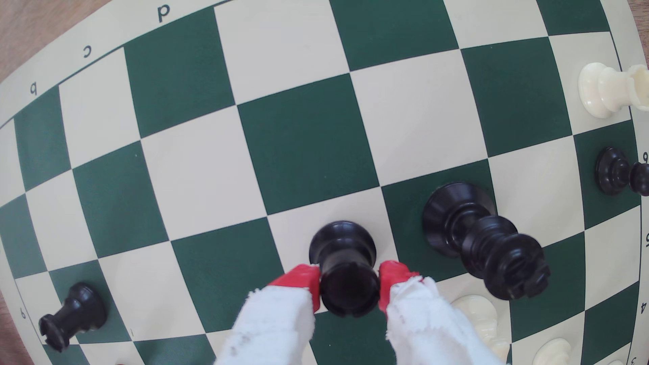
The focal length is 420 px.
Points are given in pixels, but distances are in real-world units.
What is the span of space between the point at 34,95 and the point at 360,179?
0.468 ft

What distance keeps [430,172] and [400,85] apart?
0.029 metres

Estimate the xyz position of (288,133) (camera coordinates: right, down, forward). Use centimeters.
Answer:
(-1.6, -1.8, 12.8)

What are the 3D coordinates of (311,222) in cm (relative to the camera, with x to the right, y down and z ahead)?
(-0.9, 1.0, 13.2)

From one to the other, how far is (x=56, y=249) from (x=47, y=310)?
1.50 inches

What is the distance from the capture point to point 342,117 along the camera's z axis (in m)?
0.127

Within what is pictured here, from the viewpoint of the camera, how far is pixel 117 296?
13.8 centimetres

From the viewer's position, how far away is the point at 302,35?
123mm

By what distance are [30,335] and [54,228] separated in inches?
3.13

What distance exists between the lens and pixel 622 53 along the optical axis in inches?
4.79

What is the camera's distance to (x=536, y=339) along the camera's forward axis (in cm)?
14.1

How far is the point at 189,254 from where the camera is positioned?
0.134 m

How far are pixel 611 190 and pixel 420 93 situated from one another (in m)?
0.083

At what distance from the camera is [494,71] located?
12.4cm

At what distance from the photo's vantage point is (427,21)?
0.399 ft

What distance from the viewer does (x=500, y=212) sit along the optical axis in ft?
0.432

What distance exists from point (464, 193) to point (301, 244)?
2.14 inches

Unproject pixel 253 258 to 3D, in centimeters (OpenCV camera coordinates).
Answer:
(-2.9, 2.2, 13.4)
